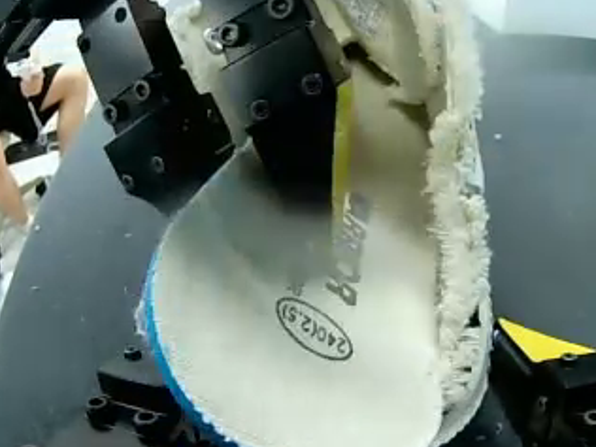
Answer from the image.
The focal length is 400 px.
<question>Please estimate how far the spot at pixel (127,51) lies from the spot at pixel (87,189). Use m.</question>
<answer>~0.163m</answer>
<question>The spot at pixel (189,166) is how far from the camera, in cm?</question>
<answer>~9.0cm</answer>
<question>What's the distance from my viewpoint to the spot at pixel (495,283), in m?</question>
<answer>~0.141m</answer>
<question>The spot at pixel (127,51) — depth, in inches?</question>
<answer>~3.2in</answer>
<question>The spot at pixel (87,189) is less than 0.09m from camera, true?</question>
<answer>no</answer>
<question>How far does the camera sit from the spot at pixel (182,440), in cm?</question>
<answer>~7.1cm</answer>
